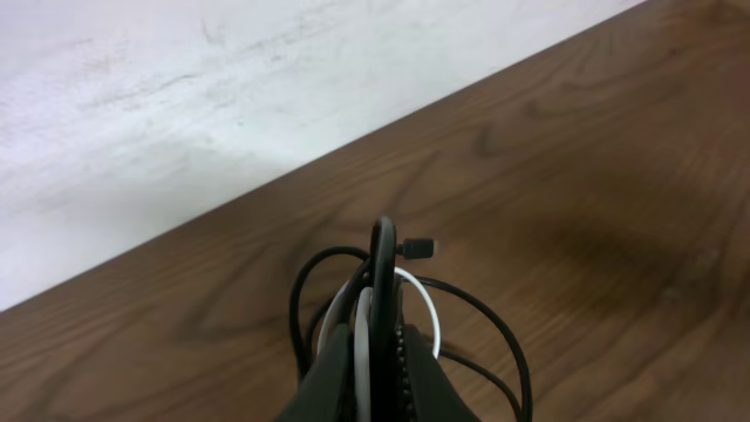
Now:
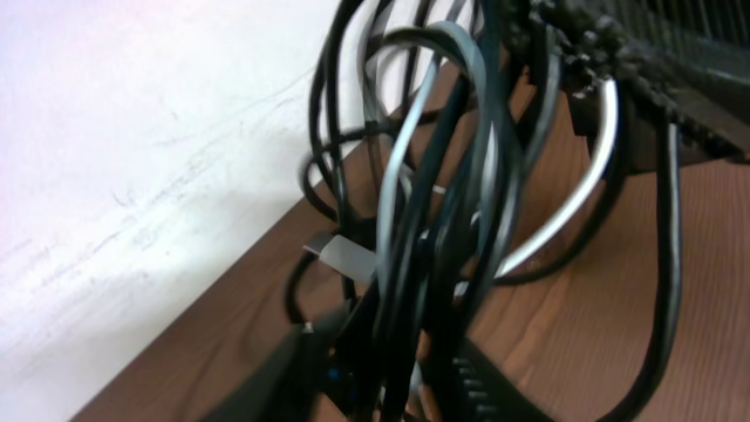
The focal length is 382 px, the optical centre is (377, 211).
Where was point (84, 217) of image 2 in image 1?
[161, 36]
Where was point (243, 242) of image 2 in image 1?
[322, 143]
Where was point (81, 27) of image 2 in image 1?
out of view
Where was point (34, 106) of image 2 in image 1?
out of view
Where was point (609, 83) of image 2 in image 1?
moved
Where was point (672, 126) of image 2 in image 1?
moved
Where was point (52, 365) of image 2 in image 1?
[83, 204]
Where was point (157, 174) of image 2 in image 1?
[261, 15]
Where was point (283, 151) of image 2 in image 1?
[404, 51]
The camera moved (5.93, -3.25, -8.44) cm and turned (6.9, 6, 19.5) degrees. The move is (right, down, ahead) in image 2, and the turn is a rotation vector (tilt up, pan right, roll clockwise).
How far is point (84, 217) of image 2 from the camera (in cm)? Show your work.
Match in image 1: (161, 36)
Lens distortion: small
Without the rotation = (161, 36) rotated by (-6.9, -6, -19.5) degrees = (73, 168)
Disparity in y = 168 - 217 = -49 px
Pixels from centre = 168 - 211 = -43 px
Depth = (focal length · move down - pixels from centre · move ahead) / disparity = (382 · (-3.25) - (-43) · (-8.44)) / (-49) = (-1241.5 - 362.92) / (-49) = -1604.42 / (-49) = 32.7 cm
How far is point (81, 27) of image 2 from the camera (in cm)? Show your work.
Match in image 1: out of view, so can't triangulate
Depth by eye ≈ 27.0 cm
